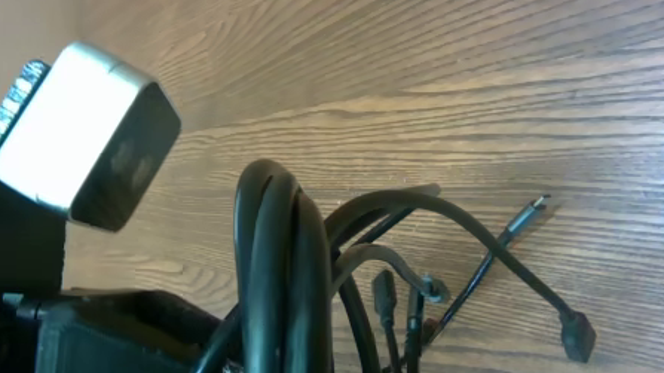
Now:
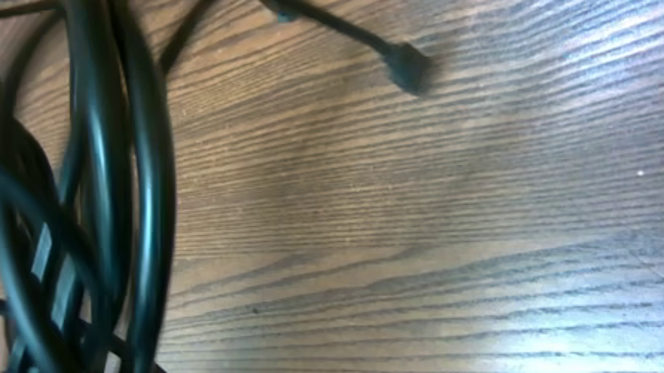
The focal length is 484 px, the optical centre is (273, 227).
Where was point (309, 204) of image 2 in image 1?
[499, 288]
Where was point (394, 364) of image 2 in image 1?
out of view
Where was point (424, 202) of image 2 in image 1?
[620, 320]
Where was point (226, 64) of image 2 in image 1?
[462, 154]
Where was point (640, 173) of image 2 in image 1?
out of view
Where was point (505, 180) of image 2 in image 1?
out of view
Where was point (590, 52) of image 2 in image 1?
out of view
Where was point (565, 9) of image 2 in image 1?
out of view
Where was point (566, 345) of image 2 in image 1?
out of view
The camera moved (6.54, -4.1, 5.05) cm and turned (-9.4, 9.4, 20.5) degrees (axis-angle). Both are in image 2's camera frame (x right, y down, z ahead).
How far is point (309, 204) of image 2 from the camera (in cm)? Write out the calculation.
In image 1: (499, 288)
Lens distortion: small
Corrected for the turn = (499, 288) rotated by (9.4, -9.4, -20.5) degrees = (404, 144)
Shift in x = 404 - 309 = 95 px
Pixels from centre = 404 - 273 = 131 px
Depth = (focal length * move right - pixels from centre * move ahead) / shift = (484 * 6.54 - 131 * 5.05) / 95 = (3165.36 - 661.55) / 95 = 2503.81 / 95 = 26.4 cm
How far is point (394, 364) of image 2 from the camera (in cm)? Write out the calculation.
In image 1: out of view, so can't triangulate
Depth by eye ~ 25.9 cm
